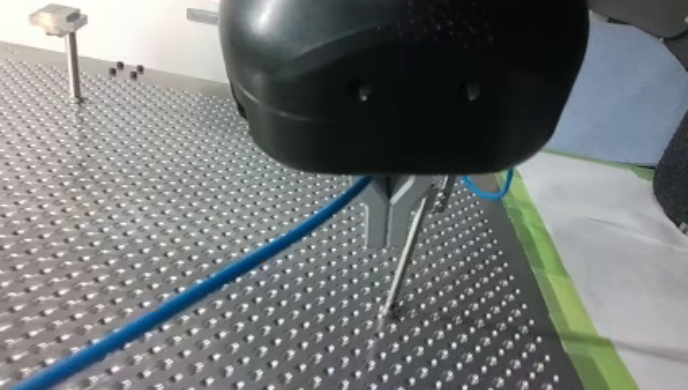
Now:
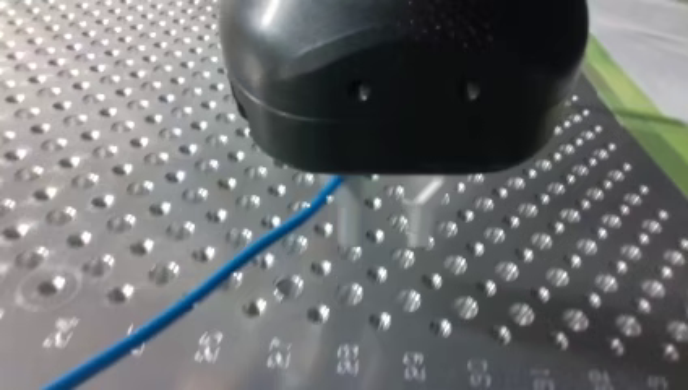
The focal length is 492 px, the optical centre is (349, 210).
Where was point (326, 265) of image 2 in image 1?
out of view
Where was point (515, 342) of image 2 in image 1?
out of view
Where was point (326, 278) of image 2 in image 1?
out of view
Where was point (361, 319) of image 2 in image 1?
out of view
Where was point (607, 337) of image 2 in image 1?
out of view
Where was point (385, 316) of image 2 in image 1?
out of view
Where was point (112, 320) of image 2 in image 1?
out of view
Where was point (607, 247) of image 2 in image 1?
out of view
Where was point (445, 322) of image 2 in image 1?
out of view
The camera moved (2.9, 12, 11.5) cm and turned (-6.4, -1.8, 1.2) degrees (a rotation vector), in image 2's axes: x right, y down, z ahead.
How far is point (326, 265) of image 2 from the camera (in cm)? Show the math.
In image 1: out of view, so can't triangulate
Depth: about 17.2 cm
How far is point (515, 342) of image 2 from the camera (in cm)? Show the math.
In image 1: out of view, so can't triangulate
Depth: about 16.0 cm
